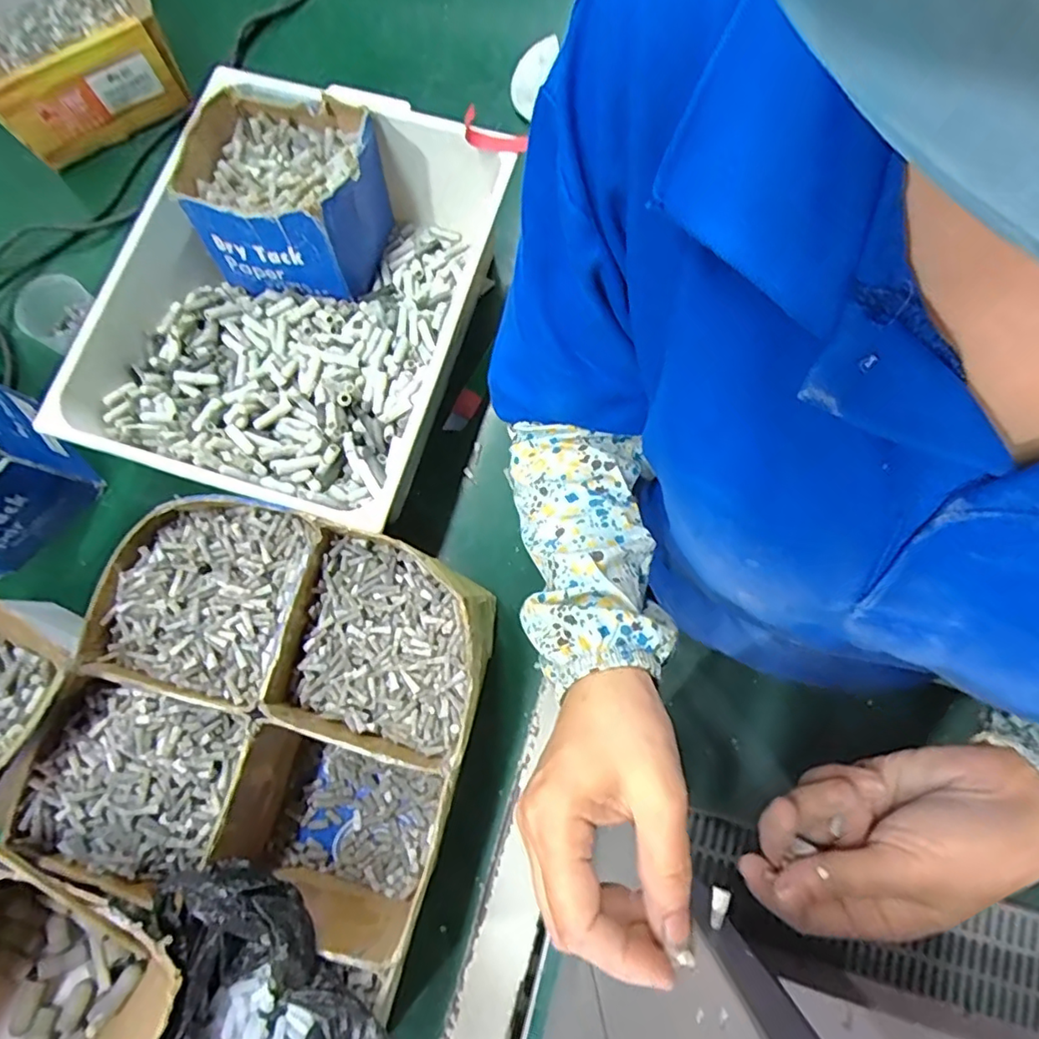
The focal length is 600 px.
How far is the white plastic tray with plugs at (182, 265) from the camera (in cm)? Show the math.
Endpoints: (355, 89), (209, 488)
True size: about 37.8 cm
Size in pixels = sqrt((355 - 209)^2 + (488 - 89)^2) = 425 px
Distance = focal length * true size / size in pixels = 600 * 37.8 / 425 = 53.4 cm
